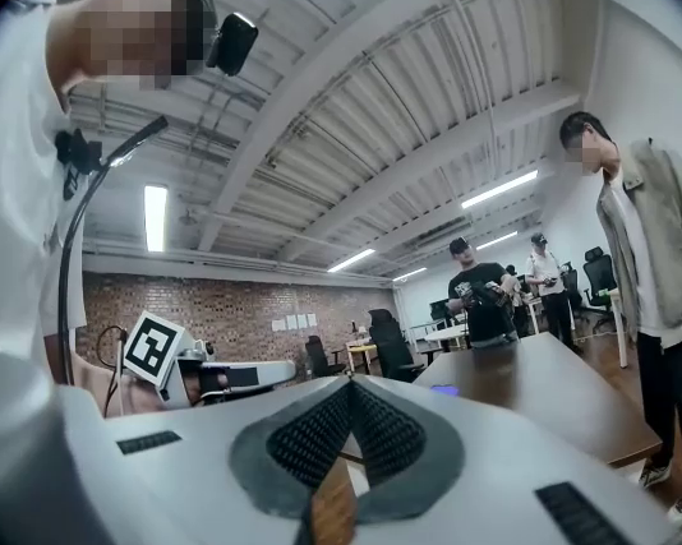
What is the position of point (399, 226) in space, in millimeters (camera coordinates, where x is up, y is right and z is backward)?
(1026, 1277, -4093)

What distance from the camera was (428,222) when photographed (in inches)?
143.99

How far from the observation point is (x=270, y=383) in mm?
189

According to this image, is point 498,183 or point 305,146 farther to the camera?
point 498,183

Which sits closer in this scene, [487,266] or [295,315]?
[487,266]

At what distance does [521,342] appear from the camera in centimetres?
89.5

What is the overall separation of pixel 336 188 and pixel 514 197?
157.80 inches

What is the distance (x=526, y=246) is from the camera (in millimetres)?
4081

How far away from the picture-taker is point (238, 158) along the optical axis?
1.52m

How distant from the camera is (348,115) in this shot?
162.5cm

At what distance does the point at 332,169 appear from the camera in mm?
2302

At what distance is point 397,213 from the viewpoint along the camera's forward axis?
3.59 metres

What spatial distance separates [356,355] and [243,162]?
5047 millimetres

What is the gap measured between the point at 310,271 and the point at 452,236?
3457mm

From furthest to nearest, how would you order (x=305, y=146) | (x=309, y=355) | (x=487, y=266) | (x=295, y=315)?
1. (x=295, y=315)
2. (x=309, y=355)
3. (x=305, y=146)
4. (x=487, y=266)

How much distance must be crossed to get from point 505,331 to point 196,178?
10.976 ft

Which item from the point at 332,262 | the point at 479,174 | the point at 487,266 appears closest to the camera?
the point at 487,266

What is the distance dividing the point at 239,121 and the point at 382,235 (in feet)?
11.65

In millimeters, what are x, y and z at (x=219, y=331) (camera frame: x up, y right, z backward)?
(-1004, -2135, -2962)

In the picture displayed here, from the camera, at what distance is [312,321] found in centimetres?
453.4

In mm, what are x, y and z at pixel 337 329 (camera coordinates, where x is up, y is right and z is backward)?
(-1552, -92, -5045)

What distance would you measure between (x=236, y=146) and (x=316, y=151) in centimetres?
85.3

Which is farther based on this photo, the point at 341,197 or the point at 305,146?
the point at 341,197
